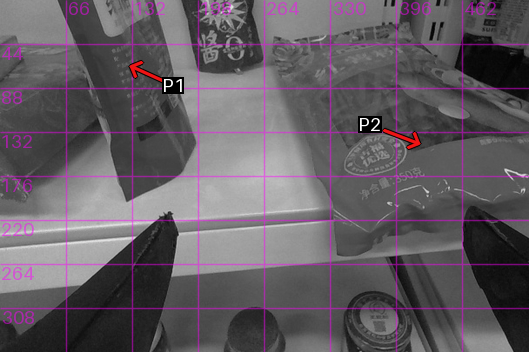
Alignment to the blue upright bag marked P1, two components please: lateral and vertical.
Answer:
Left 102 mm, up 8 mm.
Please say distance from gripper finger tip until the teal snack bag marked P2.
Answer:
153 mm.
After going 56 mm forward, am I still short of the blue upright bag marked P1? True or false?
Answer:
True.
